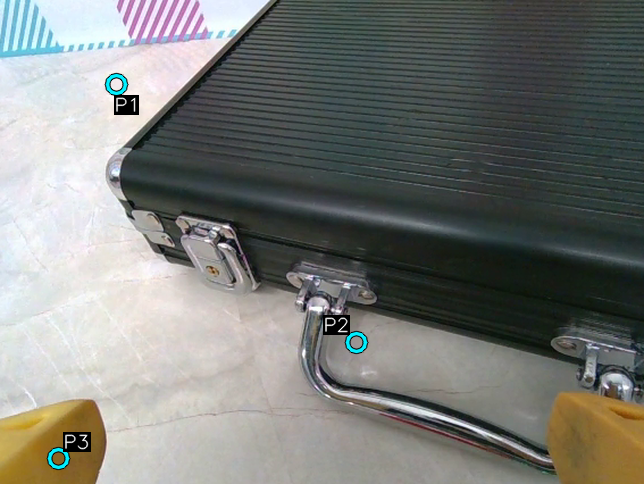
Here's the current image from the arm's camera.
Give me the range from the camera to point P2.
The z-distance from the camera to point P2 is 18.1 cm.
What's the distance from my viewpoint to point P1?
The z-distance from the camera to point P1 is 37.6 cm.
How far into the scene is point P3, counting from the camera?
Point P3 appears at a camera distance of 7.8 cm.
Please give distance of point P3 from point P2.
The 3D distance between point P3 and point P2 comes to 12.0 cm.
